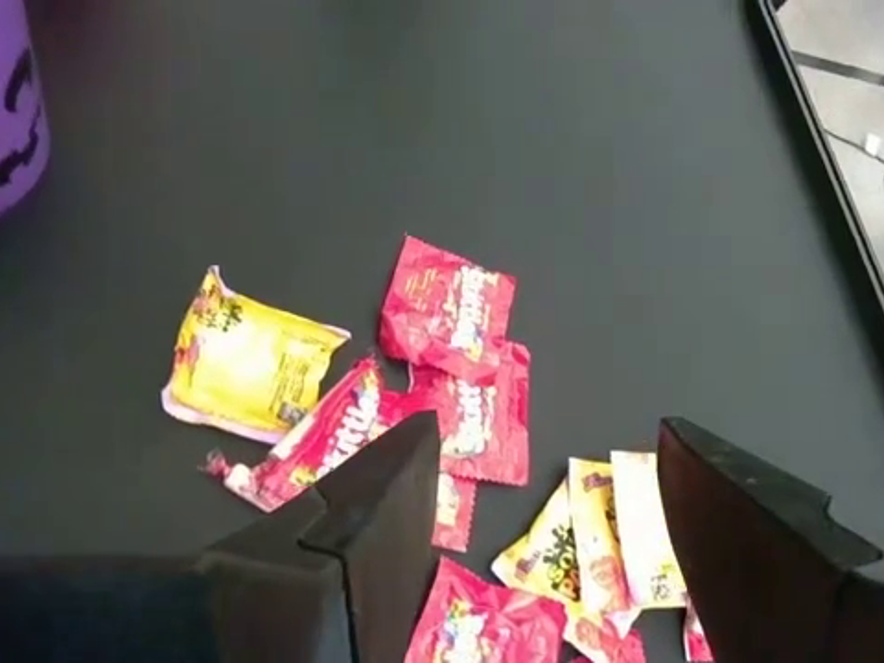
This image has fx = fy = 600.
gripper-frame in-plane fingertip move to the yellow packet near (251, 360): left: 131 millimetres; down: 57 millimetres
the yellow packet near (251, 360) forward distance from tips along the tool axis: 168 millimetres
